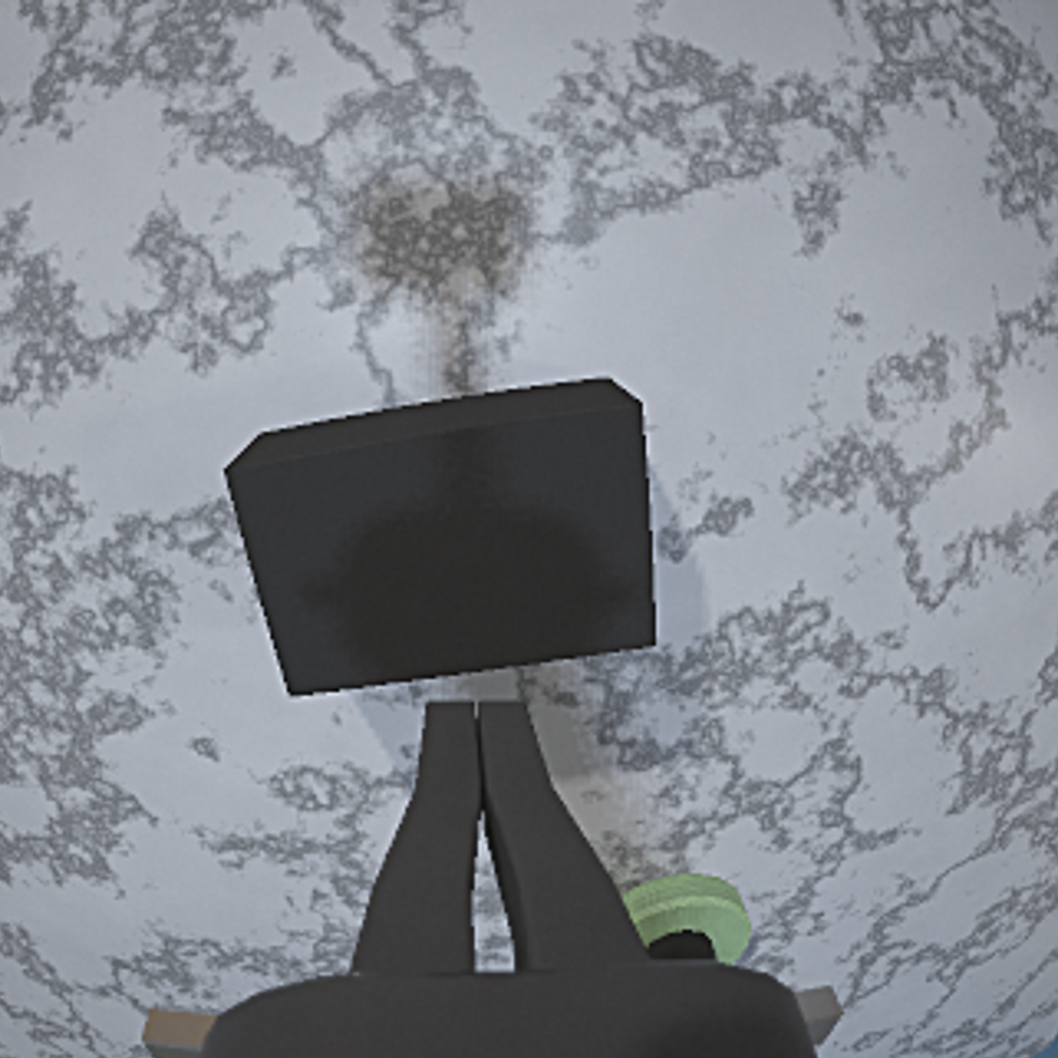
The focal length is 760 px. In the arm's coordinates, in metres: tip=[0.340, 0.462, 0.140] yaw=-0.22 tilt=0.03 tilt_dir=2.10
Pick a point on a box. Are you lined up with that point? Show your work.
Box: at (449, 535)
Spot straight below the gripper: (464, 547)
Gap right in the image ≈ -0.005 m
Gap up in the image ≈ 0.003 m
Image right, in the arm's axes = (cos(yaw), sin(yaw)) = (cos(-0.22), sin(-0.22)) = (0.976, -0.218)
Image up, in the arm's axes = (-sin(yaw), cos(yaw)) = (0.218, 0.976)
Move = gap right × image right + gap up × image up = -0.005 × (0.976, -0.218) + 0.003 × (0.218, 0.976) = (-0.004, 0.004) m
Target = tip + move = (0.340, 0.462) + (-0.004, 0.004) = (0.336, 0.466) m
Distance to move = √((-0.004)² + 0.004²) = 0.006 m
Lined up (within 0.02 m)? 0.006 < 0.02, so yes
